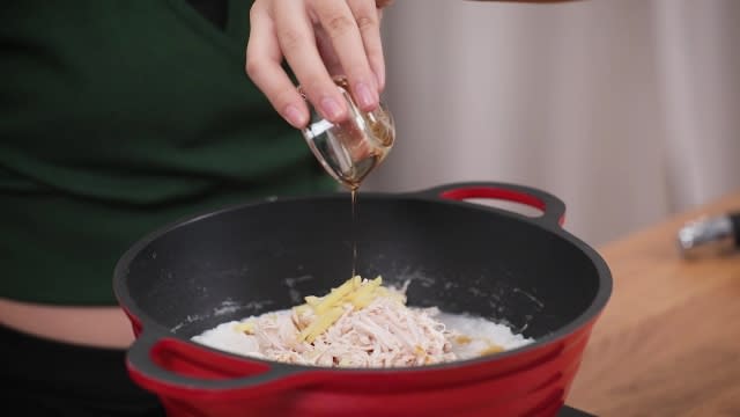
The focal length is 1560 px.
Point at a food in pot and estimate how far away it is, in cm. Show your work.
Position in the image: (361, 331)
Opposite edges: (194, 336), (532, 341)
Size in the image = √((532 − 194)² + (341 − 336)²) = 338 px
Physical size ≈ 18.2 cm
Depth = focal length × physical size ÷ size in the image = 1560 × 18.2 ÷ 338 = 84.0 cm
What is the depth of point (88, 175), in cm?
105.2
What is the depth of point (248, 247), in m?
0.90
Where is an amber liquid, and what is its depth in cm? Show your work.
Position in the image: (354, 231)
Opposite edges: (353, 276), (354, 187)
Size in the image = √((354 − 353)² + (276 − 187)²) = 89 px
Physical size ≈ 5.3 cm
Depth = focal length × physical size ÷ size in the image = 1560 × 5.3 ÷ 89 = 92.9 cm
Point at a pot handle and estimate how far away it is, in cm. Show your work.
Position in the image: (205, 370)
Opposite edges: (126, 360), (313, 381)
Size in the image = √((313 − 126)² + (381 − 360)²) = 188 px
Physical size ≈ 8.3 cm
Depth = focal length × physical size ÷ size in the image = 1560 × 8.3 ÷ 188 = 68.9 cm
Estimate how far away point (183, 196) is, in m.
1.06
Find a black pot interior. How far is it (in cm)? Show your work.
Position in the image: (386, 246)
Opposite edges: (119, 263), (591, 263)
Size in the image = 591 − 119 = 472 px
Physical size ≈ 27.2 cm
Depth = focal length × physical size ÷ size in the image = 1560 × 27.2 ÷ 472 = 89.9 cm
